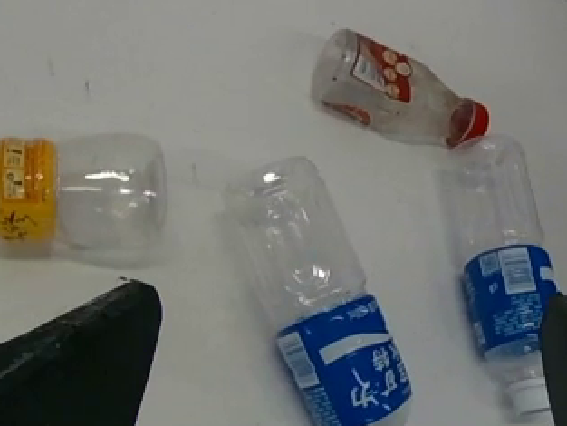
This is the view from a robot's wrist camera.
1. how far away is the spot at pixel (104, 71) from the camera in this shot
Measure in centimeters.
About 49.1cm.
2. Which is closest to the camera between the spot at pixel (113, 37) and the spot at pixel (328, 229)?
The spot at pixel (328, 229), by the look of it.
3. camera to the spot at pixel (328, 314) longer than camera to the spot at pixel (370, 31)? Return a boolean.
false
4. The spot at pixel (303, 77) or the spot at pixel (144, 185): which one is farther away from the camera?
Farther: the spot at pixel (303, 77)
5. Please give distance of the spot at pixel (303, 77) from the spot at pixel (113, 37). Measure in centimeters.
Approximately 14.4cm.
